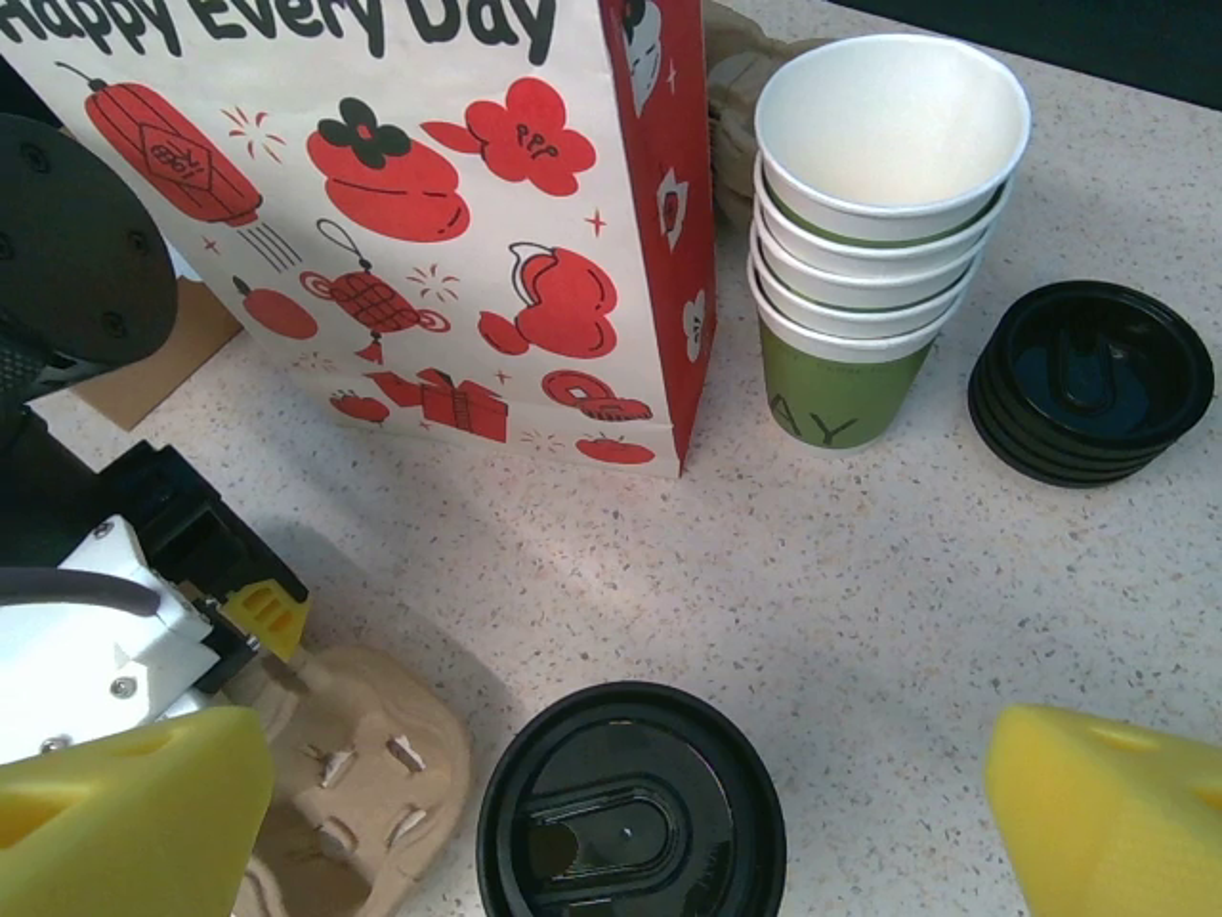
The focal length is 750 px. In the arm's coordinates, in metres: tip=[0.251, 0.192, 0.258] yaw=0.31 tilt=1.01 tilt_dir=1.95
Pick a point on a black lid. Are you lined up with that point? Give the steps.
Black lid: pixel (631, 812)
Spot straight below the gripper: (681, 839)
Error right in the image ≈ -0.014 m
Error up in the image ≈ 0.006 m
Image right, in the arm's axes = (cos(yaw), sin(yaw)) = (cos(0.31), sin(0.31)) = (0.952, 0.305)
Image up, in the arm's axes = (-sin(yaw), cos(yaw)) = (-0.305, 0.952)
Move = error right × image right + error up × image up = -0.014 × (0.952, 0.305) + 0.006 × (-0.305, 0.952) = (-0.015, 0.001) m
Goal = tip + move = (0.251, 0.192) + (-0.015, 0.001) = (0.236, 0.193) m
Distance to move = √((-0.015)² + 0.001²) = 0.015 m
Lined up (within 0.02 m)? 0.015 < 0.02, so yes
